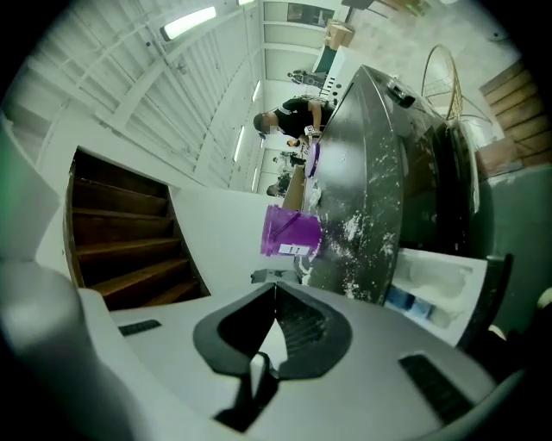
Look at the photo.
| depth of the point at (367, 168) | 0.18 metres |
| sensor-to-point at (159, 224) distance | 1.17 metres |
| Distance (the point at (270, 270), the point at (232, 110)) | 3.87 metres |
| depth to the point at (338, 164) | 0.30 metres |
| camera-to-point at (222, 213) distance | 1.54 metres |
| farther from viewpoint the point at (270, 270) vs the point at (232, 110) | the point at (232, 110) |
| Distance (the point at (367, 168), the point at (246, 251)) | 1.48 metres |
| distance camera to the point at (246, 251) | 1.49 metres |
